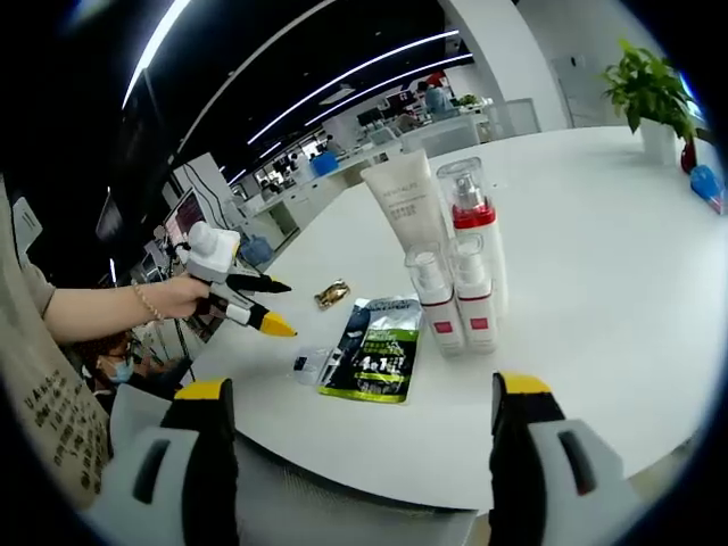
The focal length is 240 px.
### Need depth of the white tube located at (400, 205) from the camera. Give it in centimetres.
19.9

### Could you tell me how far apart the white tube located at (400, 205) and the flat green pouch located at (374, 350) really are in centimetres?
16.9

### Is the surface at (172, 203) further away from the camera than the surface at (249, 424)?
Yes.

